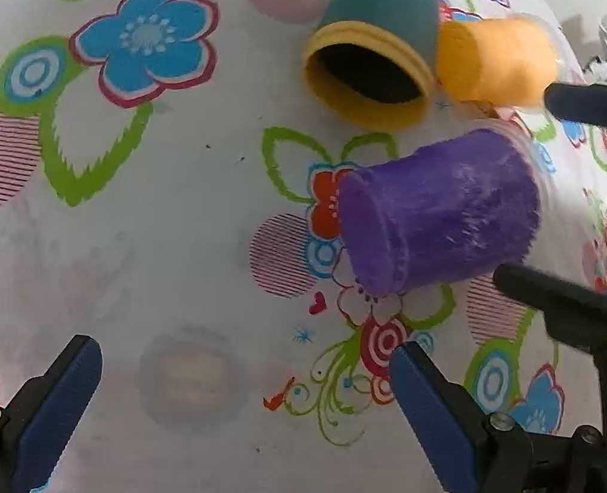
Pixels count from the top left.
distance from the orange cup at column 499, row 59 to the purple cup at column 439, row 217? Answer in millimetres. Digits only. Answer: 138
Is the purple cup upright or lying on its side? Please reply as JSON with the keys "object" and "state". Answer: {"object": "purple cup", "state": "lying on its side"}
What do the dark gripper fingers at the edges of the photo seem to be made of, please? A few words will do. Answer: Plastic or rubber
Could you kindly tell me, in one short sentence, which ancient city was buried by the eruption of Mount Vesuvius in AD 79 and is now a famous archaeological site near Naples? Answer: The city was Pompeii.
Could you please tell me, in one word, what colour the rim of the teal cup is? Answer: Yellow
